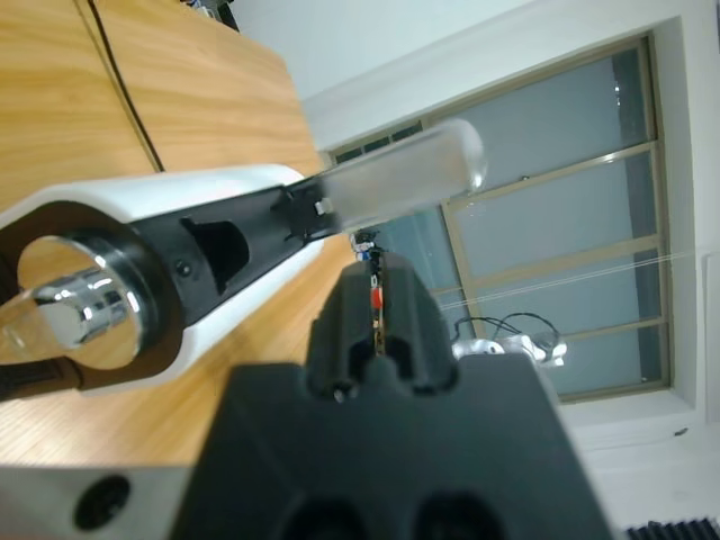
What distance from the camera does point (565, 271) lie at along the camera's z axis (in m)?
2.493

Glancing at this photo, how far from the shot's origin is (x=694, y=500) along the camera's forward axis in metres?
2.085

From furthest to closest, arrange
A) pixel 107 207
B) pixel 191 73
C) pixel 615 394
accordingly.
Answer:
pixel 615 394
pixel 191 73
pixel 107 207

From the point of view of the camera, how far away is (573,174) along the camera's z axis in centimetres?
223.3

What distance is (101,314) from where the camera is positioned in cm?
13.6

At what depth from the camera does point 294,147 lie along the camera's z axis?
0.795 meters

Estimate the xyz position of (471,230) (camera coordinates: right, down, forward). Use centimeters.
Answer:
(78.3, -46.3, 250.7)

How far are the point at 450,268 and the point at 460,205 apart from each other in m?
0.489

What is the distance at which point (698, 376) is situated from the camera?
2.251 meters

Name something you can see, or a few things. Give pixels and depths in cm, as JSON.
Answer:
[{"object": "white coffee machine", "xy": [170, 226], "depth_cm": 15.0}]

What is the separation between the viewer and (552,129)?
2161mm

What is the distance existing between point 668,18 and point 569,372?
95.35 inches

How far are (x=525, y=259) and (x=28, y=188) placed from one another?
269.1cm

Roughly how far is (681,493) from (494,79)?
2.945 meters

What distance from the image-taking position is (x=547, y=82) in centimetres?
207.2

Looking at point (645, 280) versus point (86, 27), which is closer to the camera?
point (86, 27)

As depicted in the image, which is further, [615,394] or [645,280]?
[615,394]

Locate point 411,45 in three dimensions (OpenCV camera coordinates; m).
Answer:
(0.267, -1.515, 2.047)
